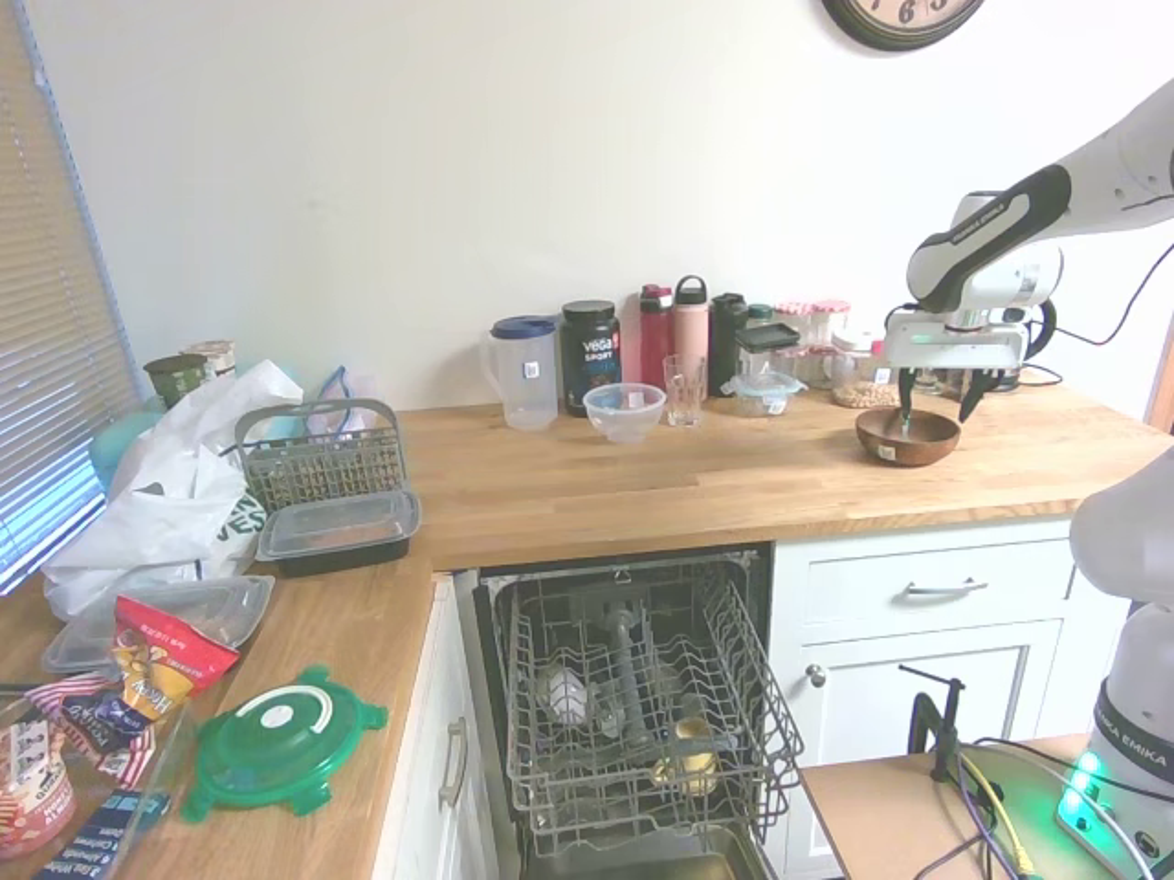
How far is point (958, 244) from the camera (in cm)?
84.0
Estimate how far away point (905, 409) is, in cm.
111.4
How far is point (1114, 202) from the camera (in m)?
0.69
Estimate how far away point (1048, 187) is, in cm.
72.1
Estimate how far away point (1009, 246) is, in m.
0.78
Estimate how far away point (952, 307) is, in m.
0.89
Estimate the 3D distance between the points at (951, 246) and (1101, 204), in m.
0.17
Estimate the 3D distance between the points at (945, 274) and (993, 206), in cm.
9.5
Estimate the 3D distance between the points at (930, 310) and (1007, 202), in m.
0.17
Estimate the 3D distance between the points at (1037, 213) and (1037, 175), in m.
0.04
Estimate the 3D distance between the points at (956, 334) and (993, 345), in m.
0.06
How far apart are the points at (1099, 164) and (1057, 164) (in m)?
0.04
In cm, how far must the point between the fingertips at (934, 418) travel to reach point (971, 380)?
7.8
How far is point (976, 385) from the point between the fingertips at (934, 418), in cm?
7.8
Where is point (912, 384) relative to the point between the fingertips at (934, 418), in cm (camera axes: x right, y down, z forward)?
-5.2, -5.1, -3.9
